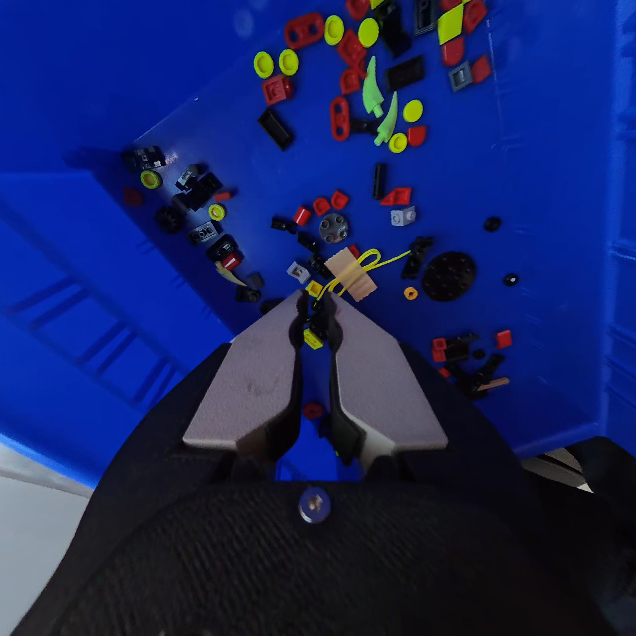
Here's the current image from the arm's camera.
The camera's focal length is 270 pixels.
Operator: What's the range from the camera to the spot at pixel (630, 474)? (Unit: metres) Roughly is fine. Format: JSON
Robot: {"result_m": 0.34}
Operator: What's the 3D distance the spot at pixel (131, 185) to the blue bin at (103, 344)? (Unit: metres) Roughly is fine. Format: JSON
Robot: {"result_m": 0.08}
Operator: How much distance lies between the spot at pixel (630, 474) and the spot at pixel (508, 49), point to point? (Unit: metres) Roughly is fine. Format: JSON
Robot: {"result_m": 0.50}
